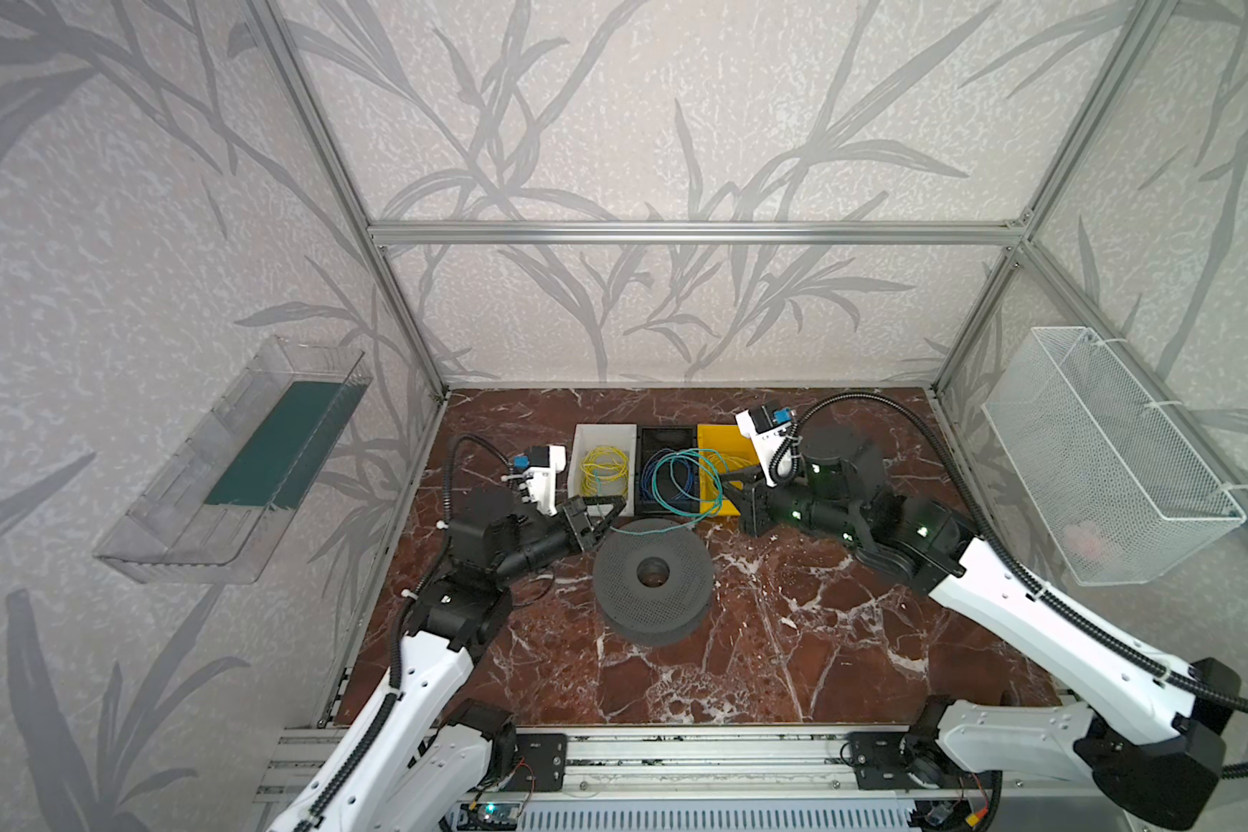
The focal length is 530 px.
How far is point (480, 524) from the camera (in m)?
0.535
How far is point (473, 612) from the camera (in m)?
0.533
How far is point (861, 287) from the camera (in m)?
1.092
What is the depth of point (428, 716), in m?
0.488
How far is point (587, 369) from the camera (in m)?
1.254
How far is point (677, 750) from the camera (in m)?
0.774
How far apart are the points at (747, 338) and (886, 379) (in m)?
0.369
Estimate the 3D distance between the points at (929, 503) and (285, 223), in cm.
94.8
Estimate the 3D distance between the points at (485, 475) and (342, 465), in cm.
25.2
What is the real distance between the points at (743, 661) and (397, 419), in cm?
84.1
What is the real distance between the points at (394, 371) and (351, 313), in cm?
17.1
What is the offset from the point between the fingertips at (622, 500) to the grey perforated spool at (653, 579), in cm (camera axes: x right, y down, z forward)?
3.7, 16.5, 21.2
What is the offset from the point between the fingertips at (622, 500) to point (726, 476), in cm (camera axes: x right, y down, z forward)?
13.5, -3.7, -5.2
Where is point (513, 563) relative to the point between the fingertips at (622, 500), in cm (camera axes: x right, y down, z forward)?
-11.4, 5.6, -11.7
